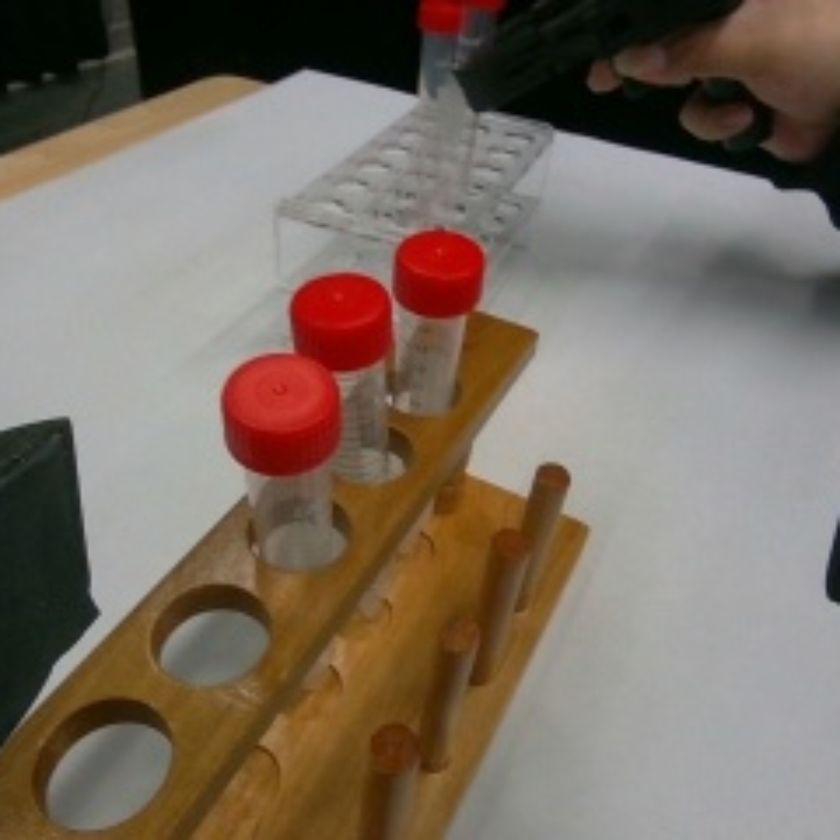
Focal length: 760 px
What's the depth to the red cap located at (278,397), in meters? 0.13
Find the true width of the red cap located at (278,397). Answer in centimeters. 2
